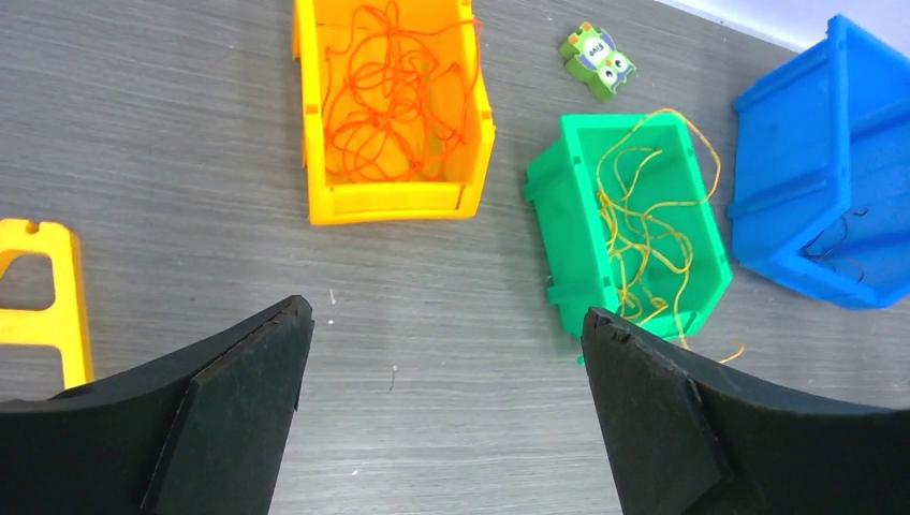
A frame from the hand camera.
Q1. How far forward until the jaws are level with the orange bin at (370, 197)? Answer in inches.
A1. 5.9 inches.

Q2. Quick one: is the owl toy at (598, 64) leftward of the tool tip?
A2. No.

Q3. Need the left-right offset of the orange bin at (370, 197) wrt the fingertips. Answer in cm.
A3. Left: 5.3 centimetres.

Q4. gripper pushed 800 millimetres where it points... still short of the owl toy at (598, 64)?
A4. No.

